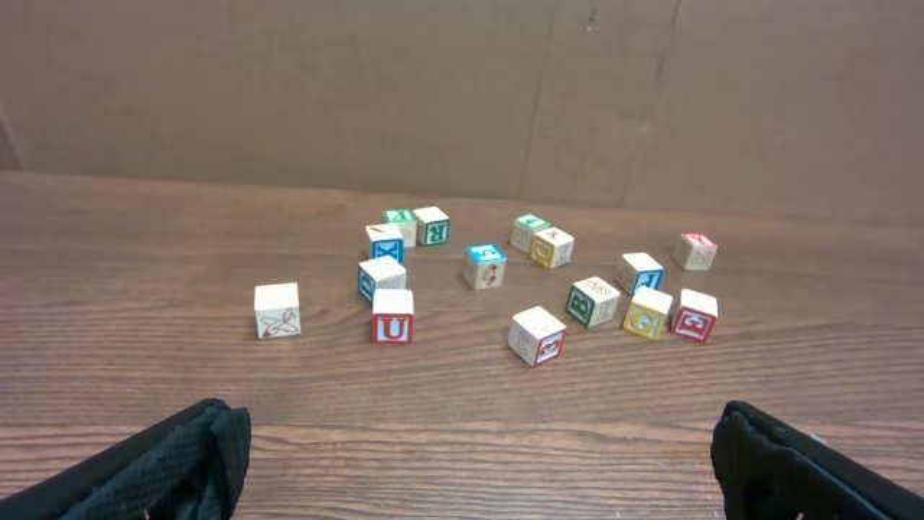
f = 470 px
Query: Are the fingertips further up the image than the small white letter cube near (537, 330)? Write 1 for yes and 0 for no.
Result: 0
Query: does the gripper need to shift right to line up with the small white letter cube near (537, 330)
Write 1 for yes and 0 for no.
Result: 1
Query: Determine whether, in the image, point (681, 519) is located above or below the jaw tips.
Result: below
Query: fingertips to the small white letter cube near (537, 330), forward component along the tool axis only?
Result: 22.1 cm
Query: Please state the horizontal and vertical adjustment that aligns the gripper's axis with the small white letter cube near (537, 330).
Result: 5.5 cm to the right and 12.8 cm down
